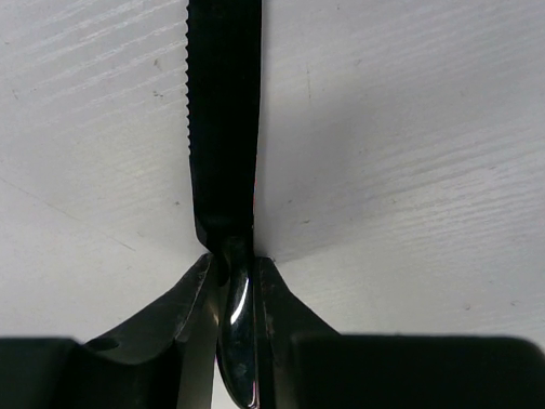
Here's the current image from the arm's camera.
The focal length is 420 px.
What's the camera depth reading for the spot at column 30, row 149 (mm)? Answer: 120 millimeters
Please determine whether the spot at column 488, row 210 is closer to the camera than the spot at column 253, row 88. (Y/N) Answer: N
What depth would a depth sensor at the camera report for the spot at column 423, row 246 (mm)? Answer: 143 millimeters
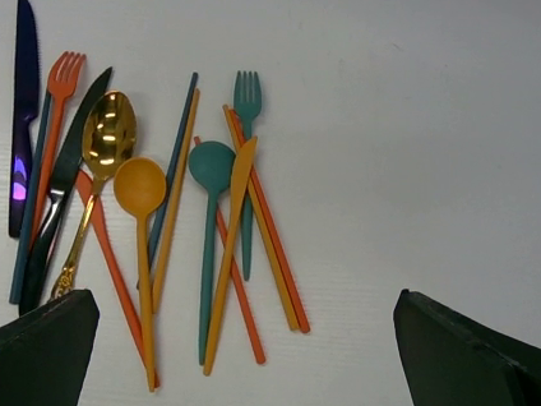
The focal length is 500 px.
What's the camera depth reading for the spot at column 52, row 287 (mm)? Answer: 366 millimeters
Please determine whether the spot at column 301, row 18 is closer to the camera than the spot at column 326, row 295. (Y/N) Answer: N
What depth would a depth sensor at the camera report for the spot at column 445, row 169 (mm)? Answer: 431 millimeters
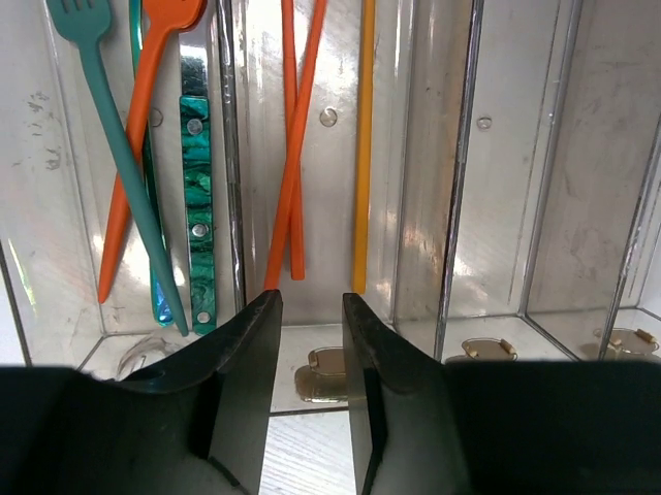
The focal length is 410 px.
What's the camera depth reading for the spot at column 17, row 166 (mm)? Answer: 170 millimeters
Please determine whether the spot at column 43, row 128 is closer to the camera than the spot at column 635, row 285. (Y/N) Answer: Y
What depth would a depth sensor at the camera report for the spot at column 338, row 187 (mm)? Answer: 197 millimeters
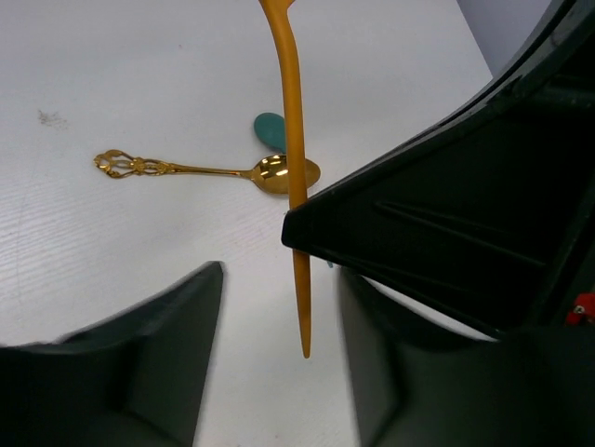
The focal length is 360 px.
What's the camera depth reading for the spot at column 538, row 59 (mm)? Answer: 77 millimeters
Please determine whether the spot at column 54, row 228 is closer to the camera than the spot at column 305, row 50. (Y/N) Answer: Y
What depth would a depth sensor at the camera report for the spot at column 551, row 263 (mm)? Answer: 87 millimeters
